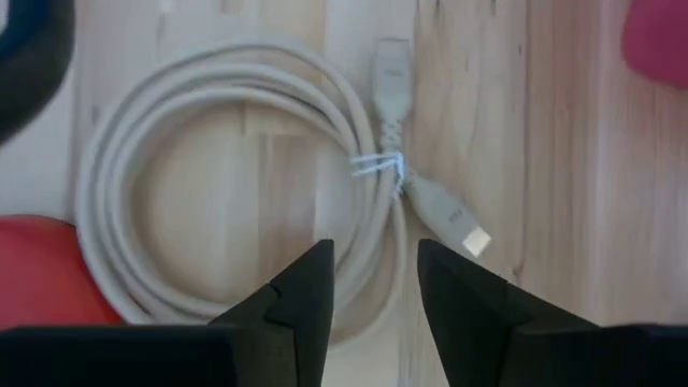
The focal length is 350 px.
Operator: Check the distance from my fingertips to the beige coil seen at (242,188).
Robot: 3.8 inches.
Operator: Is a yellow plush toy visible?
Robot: Nope.
